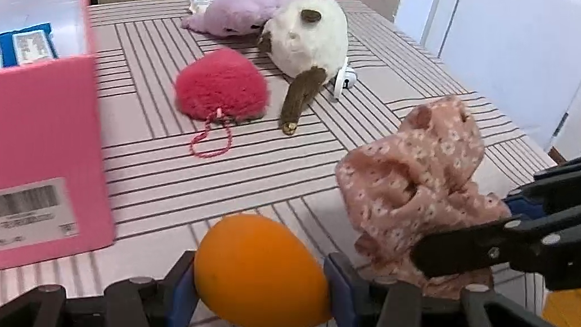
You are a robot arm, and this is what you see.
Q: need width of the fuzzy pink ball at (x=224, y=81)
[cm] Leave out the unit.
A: 6.4
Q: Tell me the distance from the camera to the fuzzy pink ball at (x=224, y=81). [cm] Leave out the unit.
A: 28.2
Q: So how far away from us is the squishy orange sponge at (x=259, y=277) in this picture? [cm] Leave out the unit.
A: 13.3
